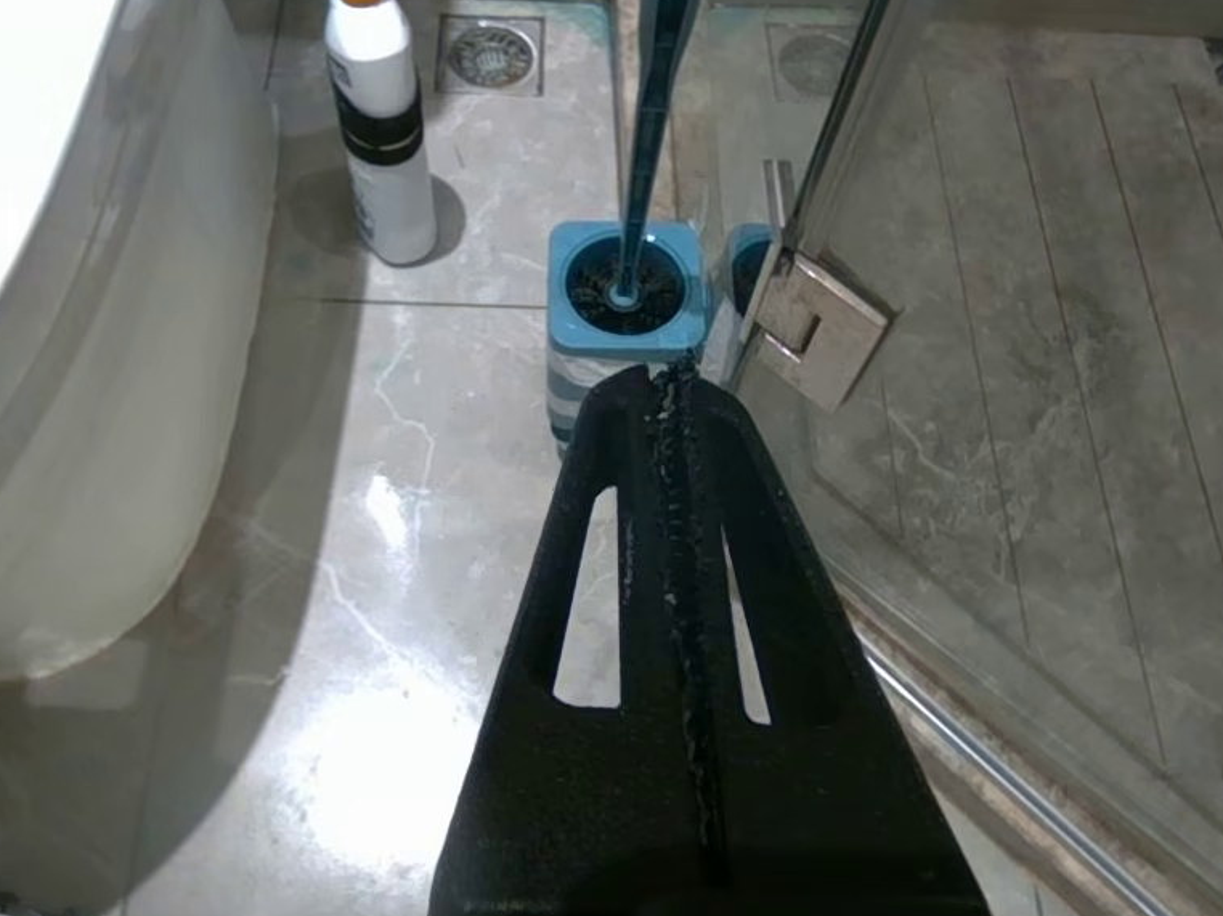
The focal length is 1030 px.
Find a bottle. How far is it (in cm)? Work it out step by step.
Location: (365, 16)
Edge pixels: (337, 111), (419, 97)
Apparent size = sqrt((419 - 337)^2 + (111 - 97)^2) = 83 px
Real size ≈ 5.6 cm
Depth = focal length * real size / apparent size = 1030 * 5.6 / 83 = 69.5 cm
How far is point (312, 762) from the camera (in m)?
0.673
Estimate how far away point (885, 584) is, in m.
0.633
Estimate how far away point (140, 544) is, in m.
0.648
